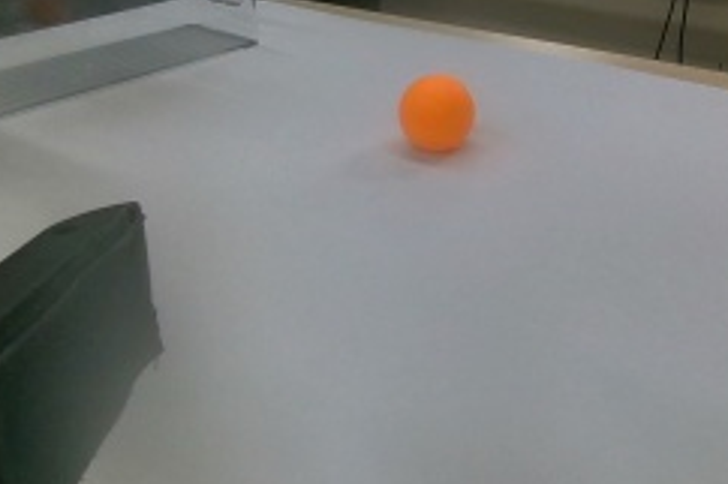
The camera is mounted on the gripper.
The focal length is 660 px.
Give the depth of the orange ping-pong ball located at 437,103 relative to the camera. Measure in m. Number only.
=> 0.326
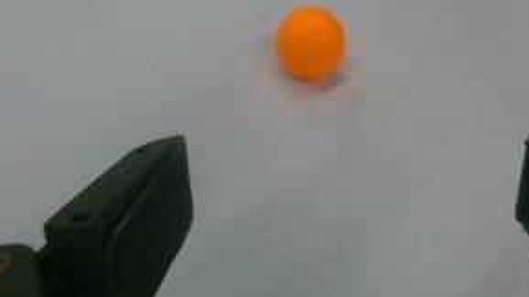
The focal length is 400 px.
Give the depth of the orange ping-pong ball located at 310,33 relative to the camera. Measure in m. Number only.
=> 0.213
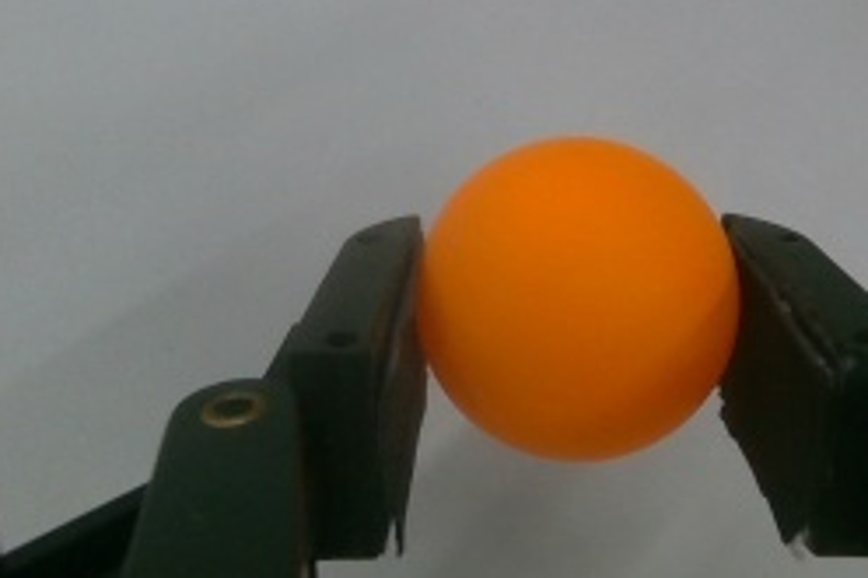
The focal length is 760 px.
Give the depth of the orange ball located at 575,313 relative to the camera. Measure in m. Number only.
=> 0.069
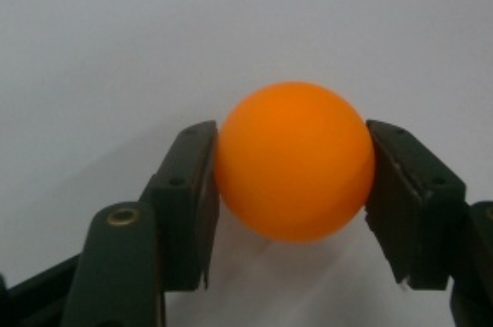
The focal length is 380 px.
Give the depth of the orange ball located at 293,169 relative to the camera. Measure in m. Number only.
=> 0.069
